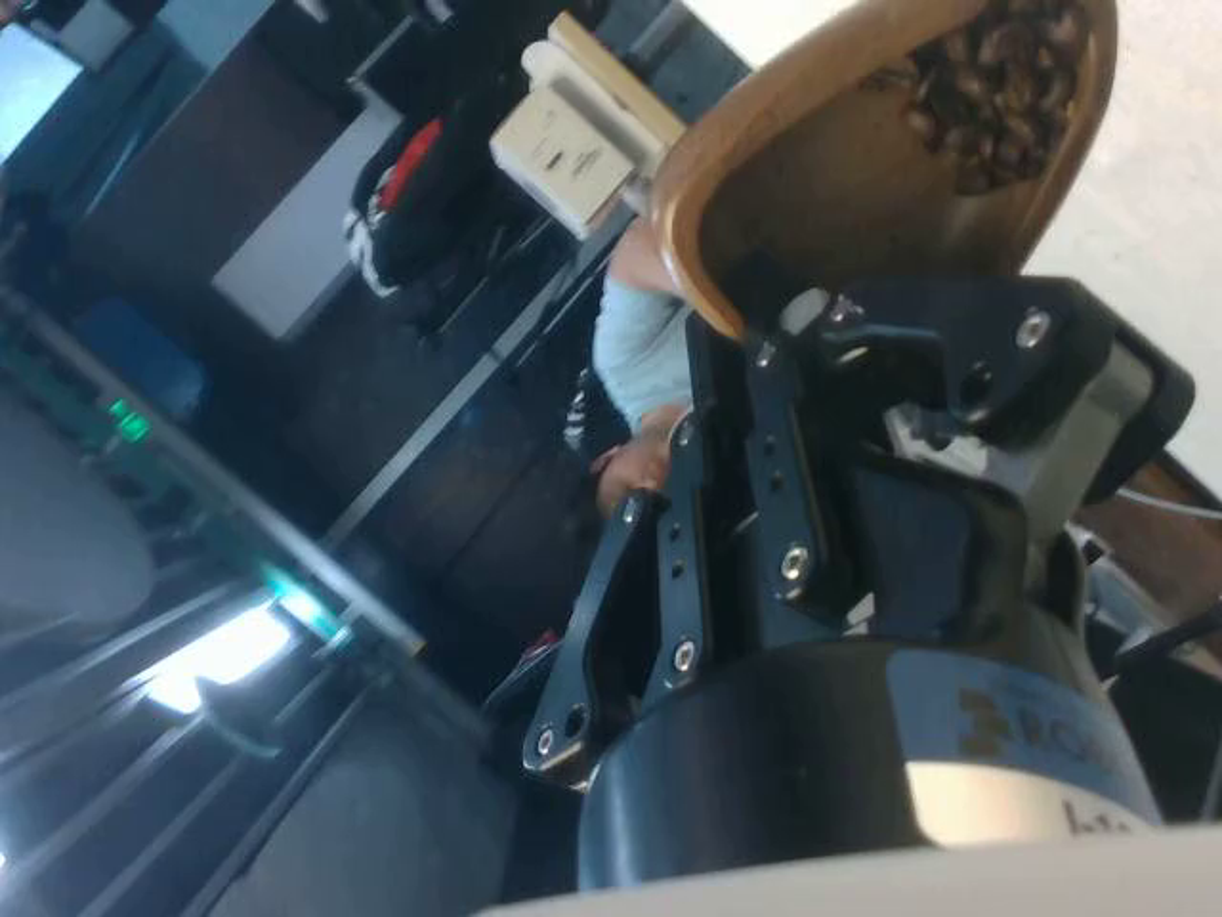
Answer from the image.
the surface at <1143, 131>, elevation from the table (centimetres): 0
